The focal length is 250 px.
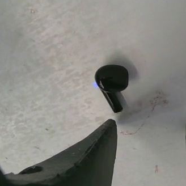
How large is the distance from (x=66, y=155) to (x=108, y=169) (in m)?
0.036

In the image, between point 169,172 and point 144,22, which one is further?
point 169,172

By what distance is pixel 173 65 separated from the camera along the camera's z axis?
0.417ft

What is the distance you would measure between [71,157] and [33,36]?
0.260ft

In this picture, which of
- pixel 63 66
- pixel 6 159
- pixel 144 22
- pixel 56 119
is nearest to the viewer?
pixel 144 22

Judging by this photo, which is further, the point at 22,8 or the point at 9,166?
the point at 9,166

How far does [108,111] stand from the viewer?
0.153 meters

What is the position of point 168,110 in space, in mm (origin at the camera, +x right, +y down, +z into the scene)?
(45, 10, 141)

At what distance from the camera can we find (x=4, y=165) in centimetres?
20.5

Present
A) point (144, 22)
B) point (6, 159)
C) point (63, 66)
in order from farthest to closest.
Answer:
1. point (6, 159)
2. point (63, 66)
3. point (144, 22)

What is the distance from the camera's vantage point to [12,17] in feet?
0.467

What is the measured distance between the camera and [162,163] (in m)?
0.162

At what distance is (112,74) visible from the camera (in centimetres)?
13.4

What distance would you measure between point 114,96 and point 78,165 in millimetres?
67

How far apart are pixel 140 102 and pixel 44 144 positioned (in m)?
0.078

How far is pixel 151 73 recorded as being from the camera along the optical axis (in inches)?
5.23

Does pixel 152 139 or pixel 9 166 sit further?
pixel 9 166

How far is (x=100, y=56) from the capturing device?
13.8 centimetres

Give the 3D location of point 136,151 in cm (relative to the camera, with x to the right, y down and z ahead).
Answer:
(2.9, 4.0, 16.3)

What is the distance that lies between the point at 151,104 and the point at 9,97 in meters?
0.090

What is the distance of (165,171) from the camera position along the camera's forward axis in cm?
16.4

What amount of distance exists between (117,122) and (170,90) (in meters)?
0.041

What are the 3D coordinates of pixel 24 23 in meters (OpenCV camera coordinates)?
(-0.035, -0.037, 0.142)
